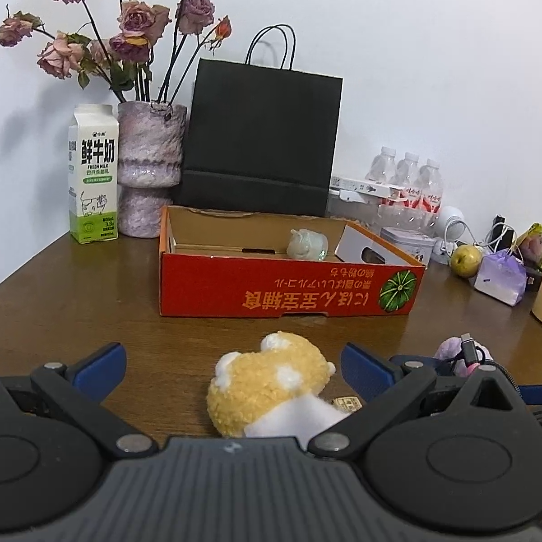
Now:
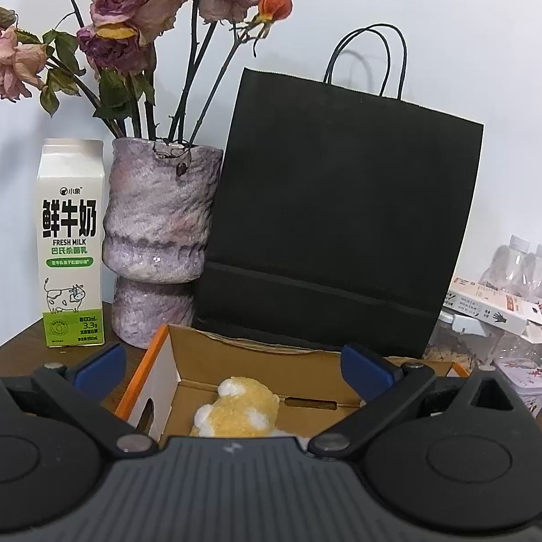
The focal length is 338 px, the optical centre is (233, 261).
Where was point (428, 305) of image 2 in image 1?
[320, 184]
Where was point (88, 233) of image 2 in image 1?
[109, 160]
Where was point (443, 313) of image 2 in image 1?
[332, 190]
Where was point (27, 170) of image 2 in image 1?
[31, 139]
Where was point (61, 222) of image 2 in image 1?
[93, 153]
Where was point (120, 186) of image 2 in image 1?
[128, 130]
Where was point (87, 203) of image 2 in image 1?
[109, 141]
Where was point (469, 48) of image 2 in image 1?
[344, 31]
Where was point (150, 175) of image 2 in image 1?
[149, 122]
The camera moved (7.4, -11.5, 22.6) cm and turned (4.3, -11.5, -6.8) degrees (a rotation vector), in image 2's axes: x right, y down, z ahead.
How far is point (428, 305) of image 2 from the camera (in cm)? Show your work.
Match in image 1: (320, 184)
Lens distortion: too large to triangulate
Depth: about 30.7 cm
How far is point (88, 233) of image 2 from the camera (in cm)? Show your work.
Match in image 1: (109, 160)
Lens distortion: too large to triangulate
Depth: about 33.2 cm
